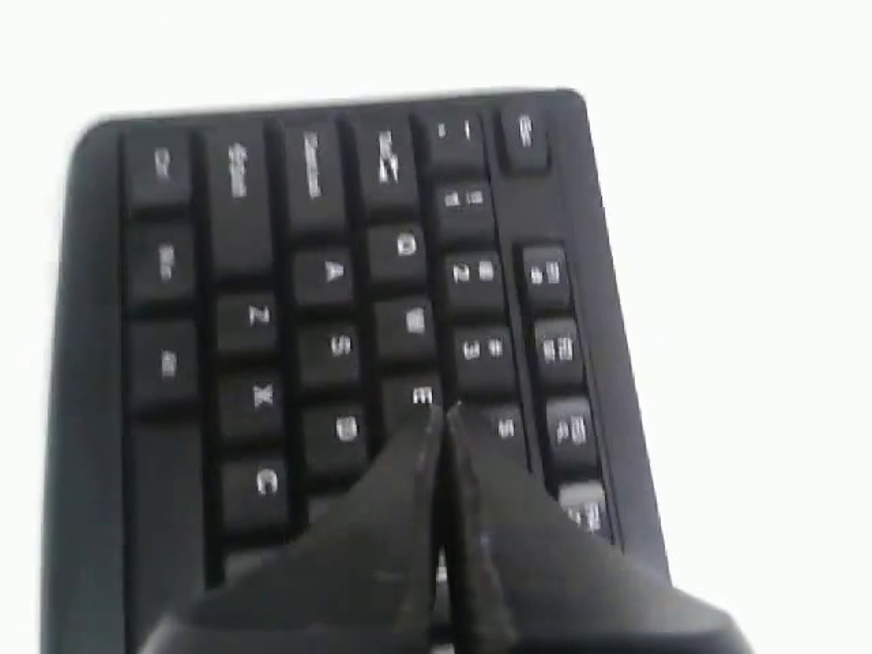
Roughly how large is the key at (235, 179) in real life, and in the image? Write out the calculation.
Real size ≈ 4.1 cm
Edges: (232, 126), (243, 277)
Apparent size = √((243 − 232)² + (277 − 126)²) = 151 px
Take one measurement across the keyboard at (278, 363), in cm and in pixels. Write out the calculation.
Real size ≈ 14.2 cm
Edges: (51, 396), (621, 314)
Apparent size = √((621 − 51)² + (396 − 314)²) = 576 px
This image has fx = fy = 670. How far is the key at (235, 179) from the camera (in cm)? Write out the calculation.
Depth = focal length × real size / apparent size = 670 × 4.1 / 151 = 18.2 cm
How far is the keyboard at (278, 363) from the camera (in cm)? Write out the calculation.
Depth = focal length × real size / apparent size = 670 × 14.2 / 576 = 16.5 cm
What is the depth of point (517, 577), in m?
0.063
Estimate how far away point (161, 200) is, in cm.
17.0
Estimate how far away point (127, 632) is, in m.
0.150
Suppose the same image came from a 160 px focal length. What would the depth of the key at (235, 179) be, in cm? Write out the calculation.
Depth = focal length × real size / apparent size = 160 × 4.1 / 151 = 4.3 cm
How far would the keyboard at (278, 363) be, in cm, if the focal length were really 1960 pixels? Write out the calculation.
Depth = focal length × real size / apparent size = 1960 × 14.2 / 576 = 48.3 cm
